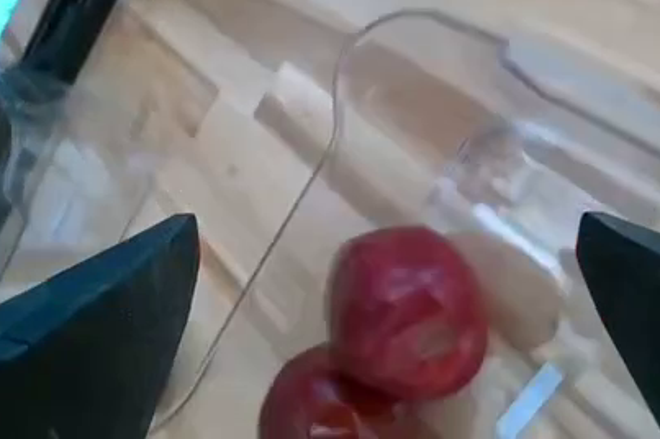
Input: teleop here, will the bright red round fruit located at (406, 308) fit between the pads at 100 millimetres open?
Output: yes
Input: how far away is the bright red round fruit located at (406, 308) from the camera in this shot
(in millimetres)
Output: 188 millimetres
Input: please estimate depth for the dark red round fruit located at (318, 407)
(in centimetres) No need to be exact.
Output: 21 centimetres
